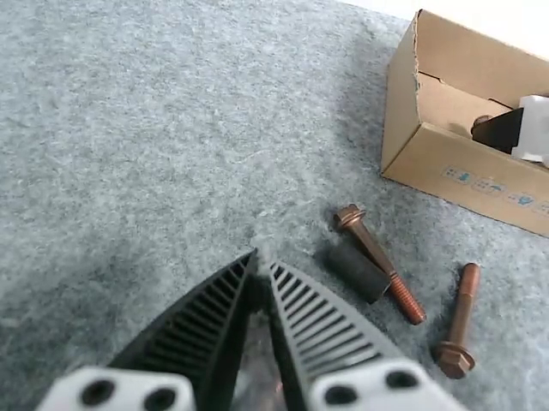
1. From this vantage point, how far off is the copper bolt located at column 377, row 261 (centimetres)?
21.6 centimetres
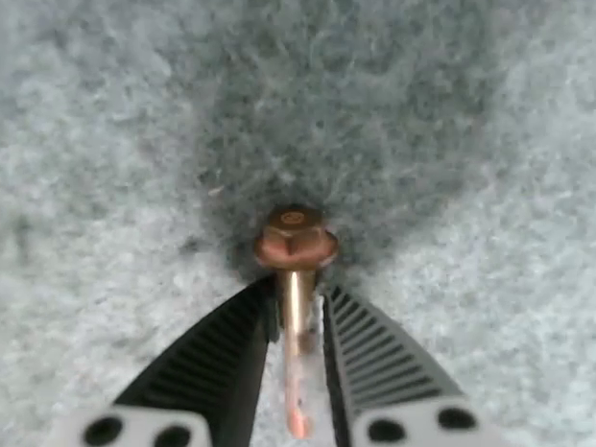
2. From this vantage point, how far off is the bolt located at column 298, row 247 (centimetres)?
10.4 centimetres
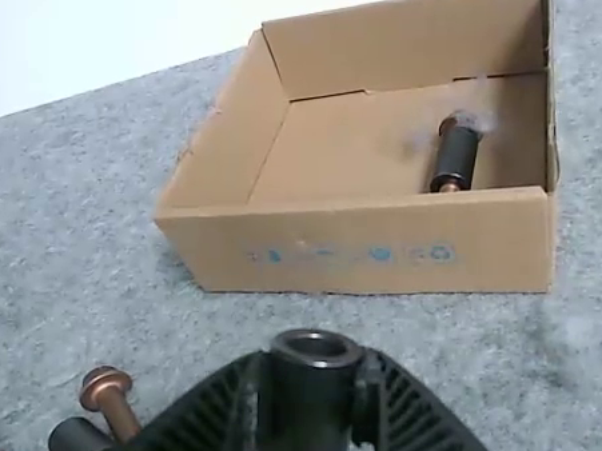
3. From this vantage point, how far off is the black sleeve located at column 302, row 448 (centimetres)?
11.9 centimetres
